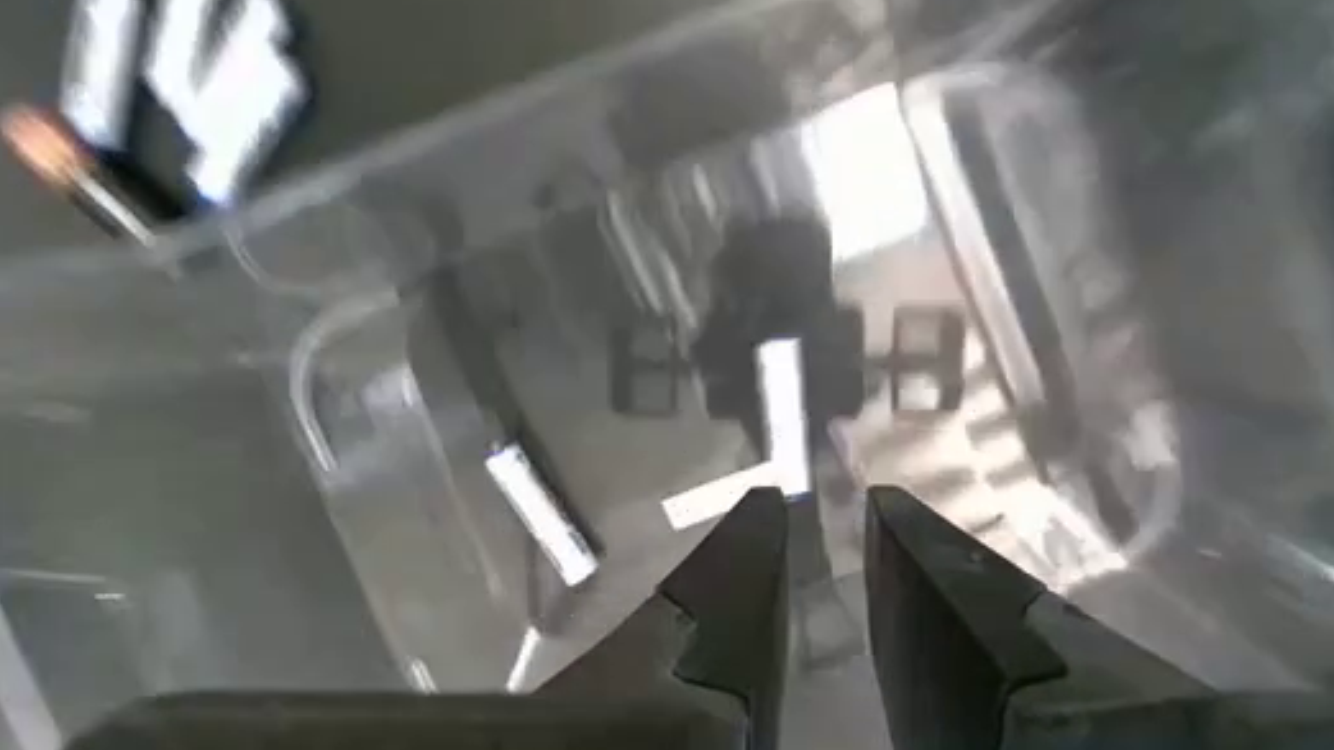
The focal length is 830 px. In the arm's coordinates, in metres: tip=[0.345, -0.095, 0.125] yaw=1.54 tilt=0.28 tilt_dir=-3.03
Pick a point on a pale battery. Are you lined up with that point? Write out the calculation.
Pale battery: at (782, 405)
Going straight down, the gripper lands at: (789, 412)
Error right in the picture ≈ -0.002 m
Error up in the picture ≈ 0.002 m
Picture right, in the arm's axes = (cos(yaw), sin(yaw)) = (cos(1.54), sin(1.54)) = (0.031, 1.000)
Picture up, in the arm's axes = (-sin(yaw), cos(yaw)) = (-1.000, 0.031)
Move = error right · picture right + error up · picture up = -0.002 · (0.031, 1.000) + 0.002 · (-1.000, 0.031) = (-0.002, -0.002) m
Target = tip + move = (0.345, -0.095) + (-0.002, -0.002) = (0.343, -0.097) m
Length of the move = √((-0.002)² + (-0.002)²) = 0.003 m
Lined up (within 0.02 m)? 0.003 < 0.02, so yes
